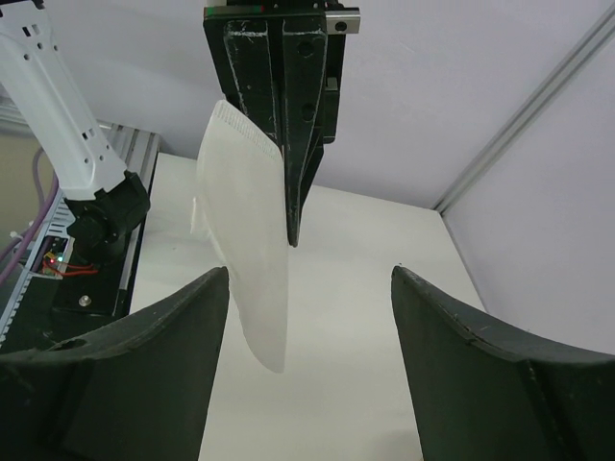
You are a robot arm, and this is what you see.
> the depth at the point at (62, 120)?
38.6 cm.
> How far does the camera sit from the point at (314, 437)?
50.1 cm.
> Estimate, in the real 3D scene, the distance from the point at (93, 258) to the point at (461, 196).
84.2 cm.
> Quick one: depth of the point at (97, 184)?
42.6 cm.
> Find the depth of the point at (536, 207).
77.4 cm.
